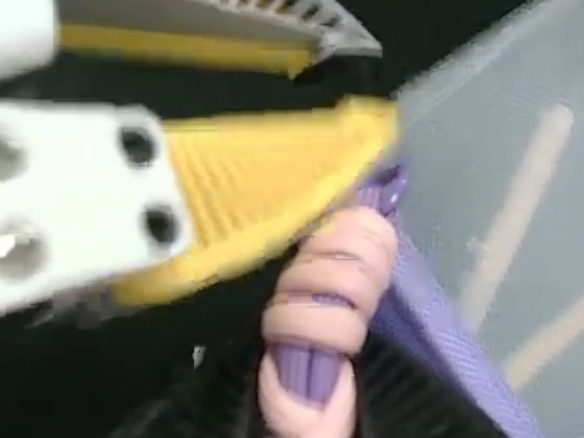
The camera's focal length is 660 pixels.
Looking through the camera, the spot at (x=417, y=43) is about 9.8 inches away.
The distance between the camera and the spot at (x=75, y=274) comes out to 3.4 inches.
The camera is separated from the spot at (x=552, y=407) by 9.7 inches.
